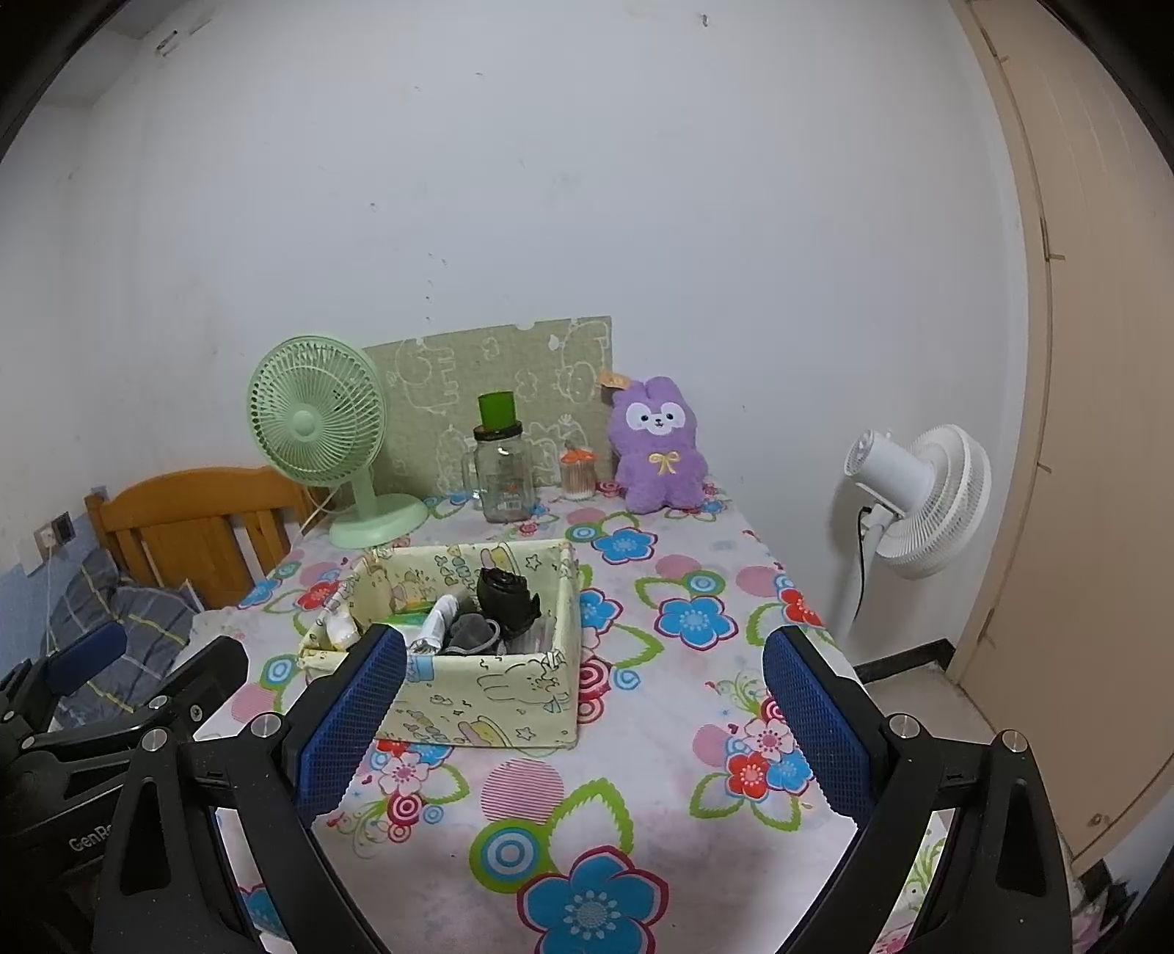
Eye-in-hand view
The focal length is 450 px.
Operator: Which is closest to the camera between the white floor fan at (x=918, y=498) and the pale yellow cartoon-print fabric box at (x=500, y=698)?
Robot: pale yellow cartoon-print fabric box
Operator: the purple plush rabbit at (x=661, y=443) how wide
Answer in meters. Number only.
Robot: 0.127
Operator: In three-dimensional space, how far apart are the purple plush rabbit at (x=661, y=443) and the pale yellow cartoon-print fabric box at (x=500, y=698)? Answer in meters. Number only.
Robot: 0.467
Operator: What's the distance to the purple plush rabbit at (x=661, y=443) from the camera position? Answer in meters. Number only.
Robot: 0.651
